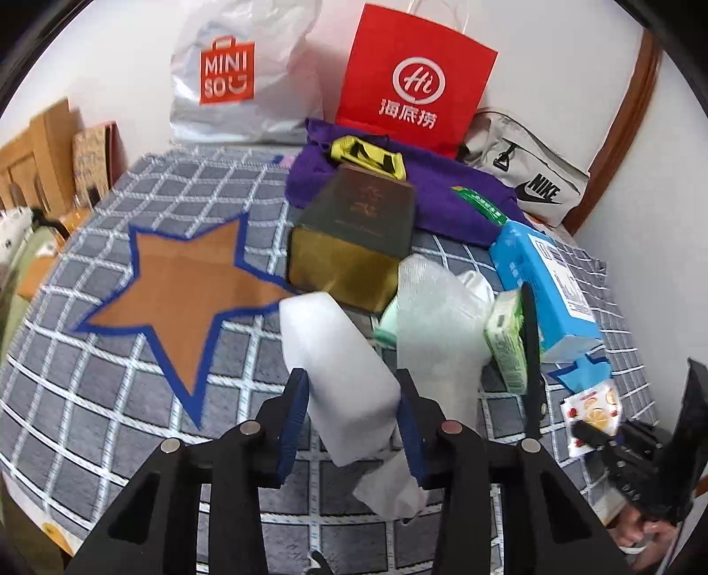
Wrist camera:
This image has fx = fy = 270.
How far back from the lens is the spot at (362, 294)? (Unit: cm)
Depth: 19.5 centimetres.
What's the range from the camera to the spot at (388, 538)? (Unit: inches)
Maybe 4.5 inches.
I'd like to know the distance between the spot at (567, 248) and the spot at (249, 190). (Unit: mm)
It comes to 602 millimetres.
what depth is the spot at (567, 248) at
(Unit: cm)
I'd estimate 43.6 centimetres.
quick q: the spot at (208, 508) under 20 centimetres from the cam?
yes
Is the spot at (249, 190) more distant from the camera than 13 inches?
no
